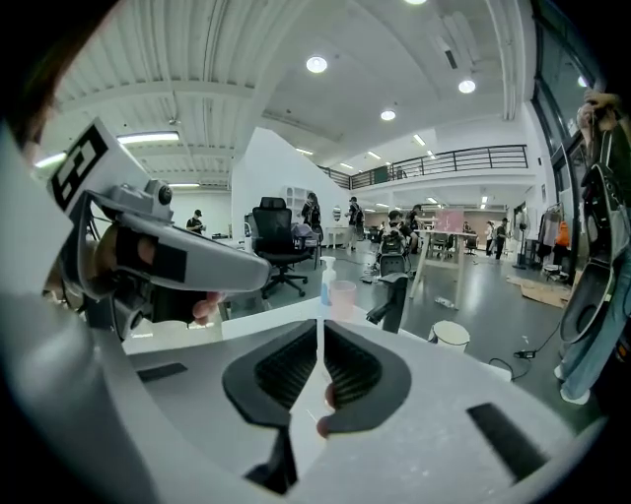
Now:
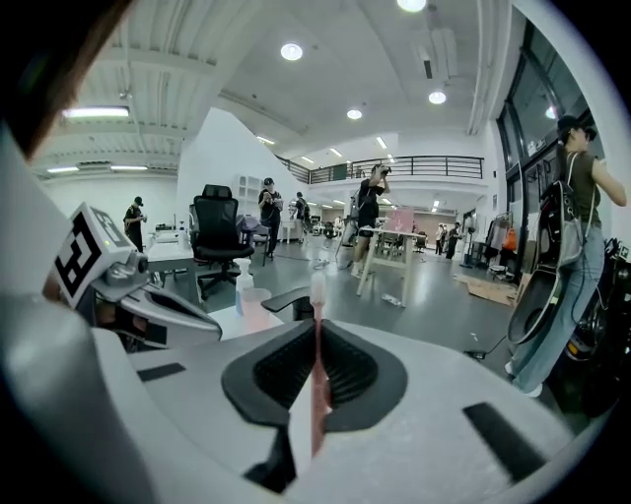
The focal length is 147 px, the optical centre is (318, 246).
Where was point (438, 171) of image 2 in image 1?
[481, 164]
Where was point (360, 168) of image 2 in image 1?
[400, 169]
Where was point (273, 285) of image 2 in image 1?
hidden
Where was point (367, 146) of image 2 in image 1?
[405, 145]
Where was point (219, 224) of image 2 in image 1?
[276, 232]
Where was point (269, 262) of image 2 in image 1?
[320, 266]
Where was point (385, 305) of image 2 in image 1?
[437, 308]
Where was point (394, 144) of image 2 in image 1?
[433, 140]
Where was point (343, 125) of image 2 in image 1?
[377, 127]
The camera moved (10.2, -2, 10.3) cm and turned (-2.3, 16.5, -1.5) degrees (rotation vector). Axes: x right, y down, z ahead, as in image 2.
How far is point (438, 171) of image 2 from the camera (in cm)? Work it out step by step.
Match in image 1: (481, 164)
Lens distortion: too large to triangulate
Depth by eye ≈ 398.5 cm
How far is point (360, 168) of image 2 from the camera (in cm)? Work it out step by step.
Match in image 1: (400, 169)
Lens distortion: too large to triangulate
Depth by eye ≈ 607.9 cm
